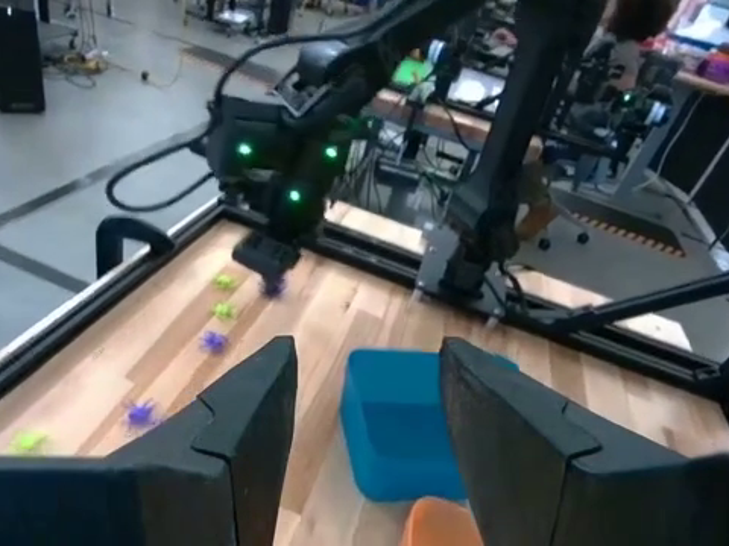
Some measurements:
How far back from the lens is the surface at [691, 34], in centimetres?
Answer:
Roughly 377.5 cm
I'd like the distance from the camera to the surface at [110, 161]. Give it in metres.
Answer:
Roughly 2.635 m
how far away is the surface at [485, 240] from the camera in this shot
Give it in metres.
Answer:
Roughly 0.643 m
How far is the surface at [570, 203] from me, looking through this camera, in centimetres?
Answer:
Roughly 354.4 cm
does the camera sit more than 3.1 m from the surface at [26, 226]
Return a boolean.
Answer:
False
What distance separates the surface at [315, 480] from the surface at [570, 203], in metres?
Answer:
Roughly 3.512 m
